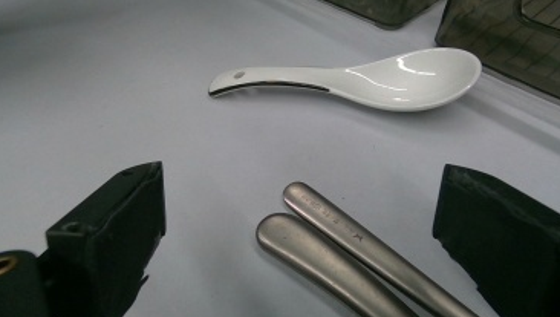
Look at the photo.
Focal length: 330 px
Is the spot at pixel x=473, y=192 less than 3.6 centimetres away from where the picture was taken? No.
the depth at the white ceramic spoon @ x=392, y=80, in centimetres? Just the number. 17
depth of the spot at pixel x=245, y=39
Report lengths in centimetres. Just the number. 22
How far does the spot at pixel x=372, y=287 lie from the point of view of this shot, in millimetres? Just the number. 113
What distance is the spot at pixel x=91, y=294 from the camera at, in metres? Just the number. 0.06
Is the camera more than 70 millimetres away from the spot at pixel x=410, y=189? Yes.
